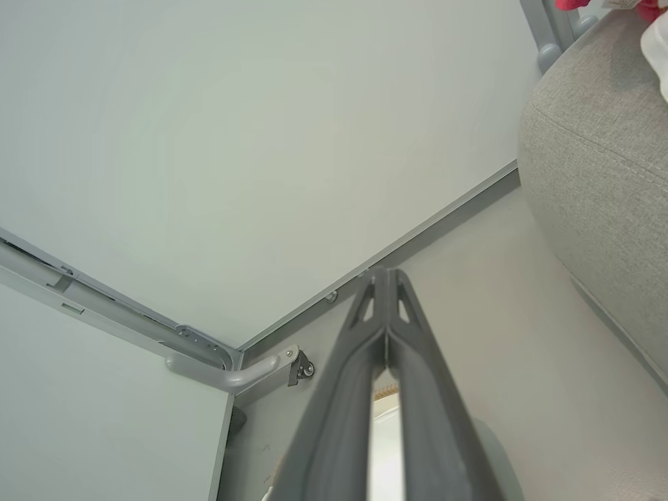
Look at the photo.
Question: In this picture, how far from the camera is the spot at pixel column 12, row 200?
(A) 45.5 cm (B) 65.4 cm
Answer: (B)

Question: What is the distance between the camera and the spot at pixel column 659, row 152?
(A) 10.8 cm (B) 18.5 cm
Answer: (B)

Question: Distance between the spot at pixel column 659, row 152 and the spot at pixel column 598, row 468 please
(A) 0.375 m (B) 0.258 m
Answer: (A)

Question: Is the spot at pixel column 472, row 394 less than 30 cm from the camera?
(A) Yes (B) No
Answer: (B)

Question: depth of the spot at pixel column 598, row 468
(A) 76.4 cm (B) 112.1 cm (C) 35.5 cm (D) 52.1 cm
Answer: (C)

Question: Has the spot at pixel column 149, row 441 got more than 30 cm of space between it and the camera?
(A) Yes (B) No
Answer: (A)

